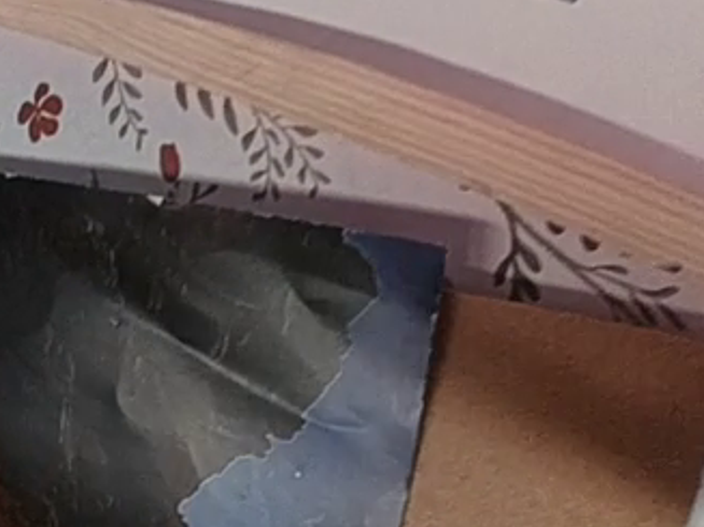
<question>What depth does the camera see the spot at pixel 169,489 at (cm)? No need to be exact. Tell me briefly.</question>
<answer>Depth: 17 cm.</answer>
<question>whether the spot at pixel 102,480 is farther from the viewer than the backing board at pixel 552,478
True or false?</question>
<answer>true</answer>
<question>Estimate the distance between the camera and the spot at pixel 485,291. Answer in cm. No need to be exact. Tell me briefly.</question>
<answer>15 cm, roughly.</answer>
<question>Which one is more distant from the lens: the spot at pixel 37,435 or the spot at pixel 399,291? Tell me briefly.</question>
<answer>The spot at pixel 37,435 is the more distant one.</answer>
